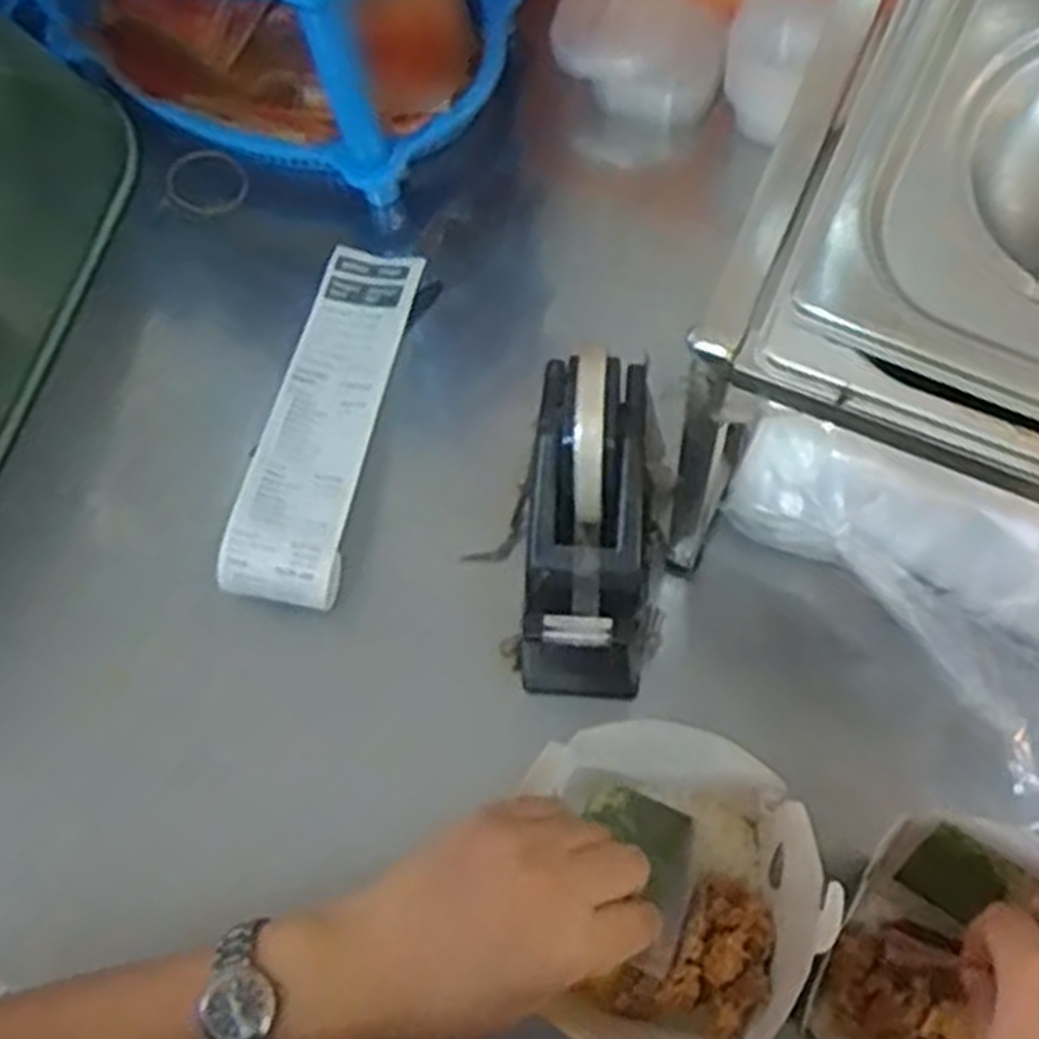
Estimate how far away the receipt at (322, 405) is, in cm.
59.0
